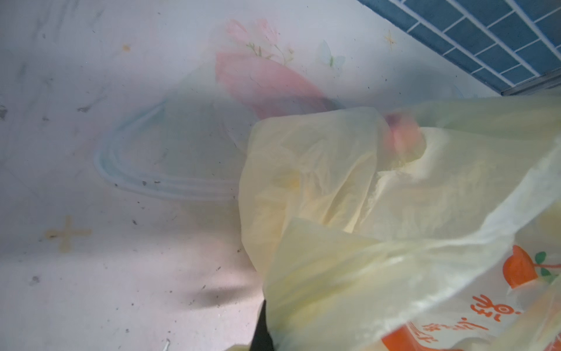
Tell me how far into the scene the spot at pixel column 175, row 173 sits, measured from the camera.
The distance from the camera to the spot at pixel column 175, row 173 is 17.0 centimetres.
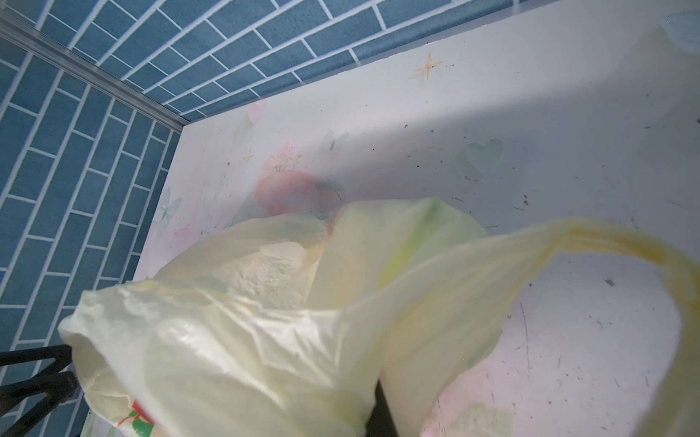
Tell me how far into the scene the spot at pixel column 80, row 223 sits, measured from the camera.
The distance from the camera to the spot at pixel column 80, row 223 is 54.6 centimetres.
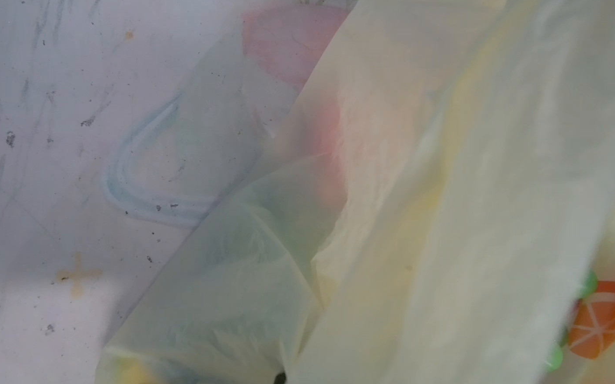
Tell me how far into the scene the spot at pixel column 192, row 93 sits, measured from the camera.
The distance from the camera to the spot at pixel column 192, row 93 is 19.3 centimetres.
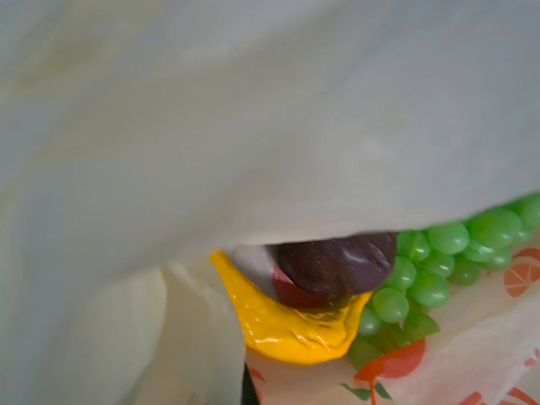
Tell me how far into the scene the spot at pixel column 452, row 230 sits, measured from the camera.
The distance from the camera to the spot at pixel column 452, row 230 is 20.0 centimetres.
